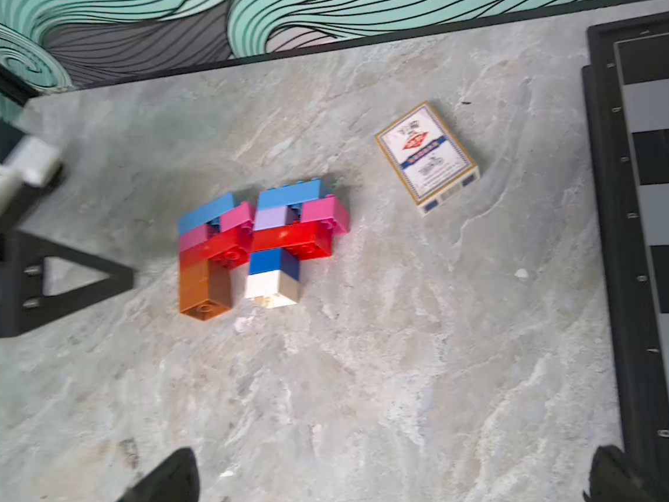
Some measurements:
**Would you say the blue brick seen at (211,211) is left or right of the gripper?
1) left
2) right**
1)

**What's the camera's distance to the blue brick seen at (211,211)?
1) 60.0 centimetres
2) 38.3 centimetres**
2)

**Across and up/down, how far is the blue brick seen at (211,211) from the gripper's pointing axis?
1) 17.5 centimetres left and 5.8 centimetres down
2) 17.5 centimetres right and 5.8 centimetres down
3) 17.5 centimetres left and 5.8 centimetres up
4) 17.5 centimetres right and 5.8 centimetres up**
1)

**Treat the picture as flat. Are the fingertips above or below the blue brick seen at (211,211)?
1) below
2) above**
1)

